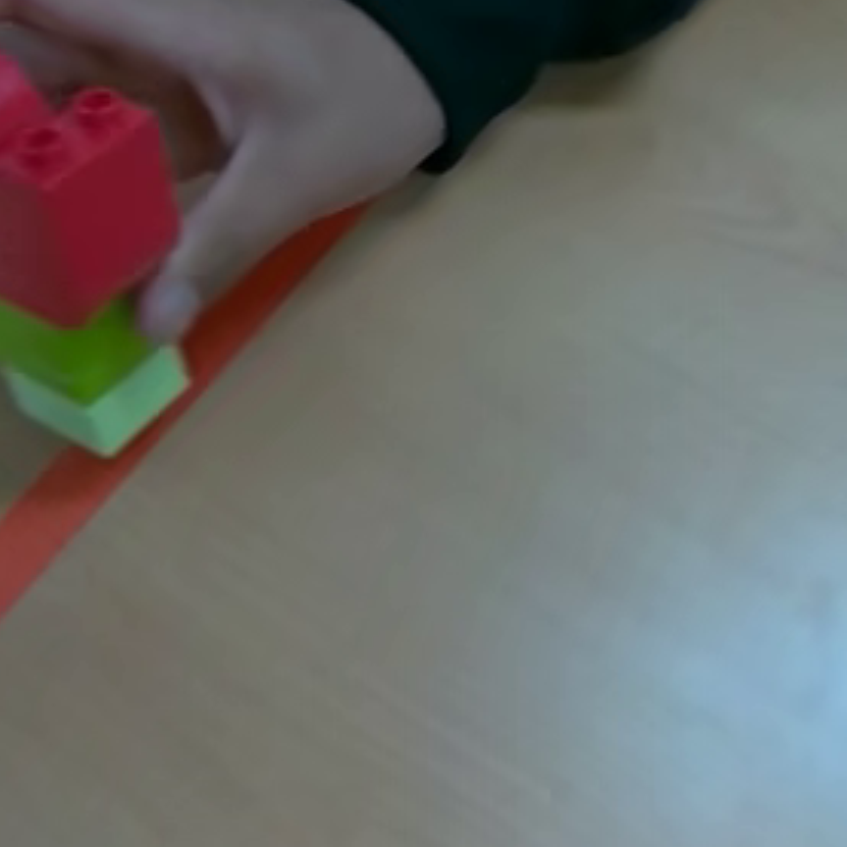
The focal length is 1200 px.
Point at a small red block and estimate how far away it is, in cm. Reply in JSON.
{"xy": [71, 209], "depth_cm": 25.8}
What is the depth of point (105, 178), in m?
0.262
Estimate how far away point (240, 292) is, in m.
0.375
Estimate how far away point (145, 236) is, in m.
0.283
